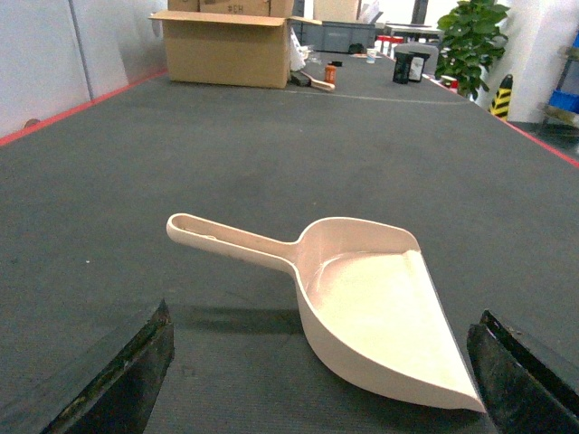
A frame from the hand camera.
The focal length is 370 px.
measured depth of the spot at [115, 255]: 447mm
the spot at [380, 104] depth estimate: 1300mm
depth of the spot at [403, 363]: 327mm
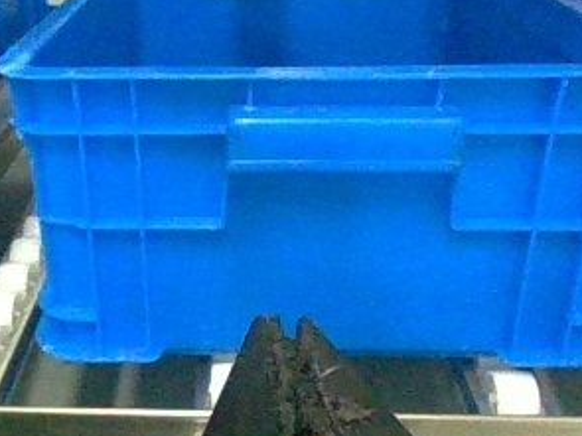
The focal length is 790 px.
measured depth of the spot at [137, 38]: 747mm
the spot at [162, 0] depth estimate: 740mm
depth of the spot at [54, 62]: 417mm
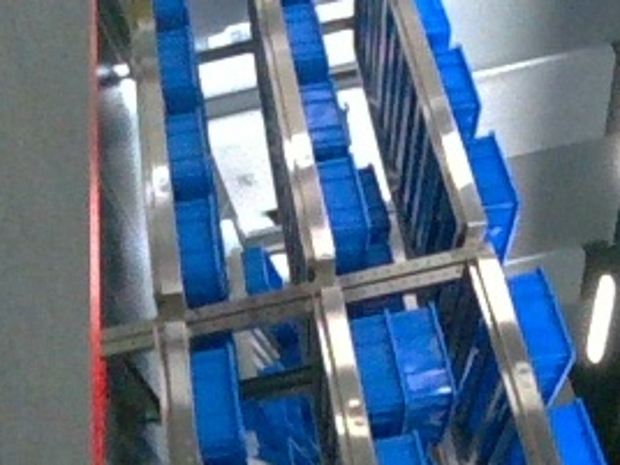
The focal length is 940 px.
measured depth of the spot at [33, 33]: 777mm
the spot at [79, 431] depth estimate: 665mm
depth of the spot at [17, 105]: 698mm
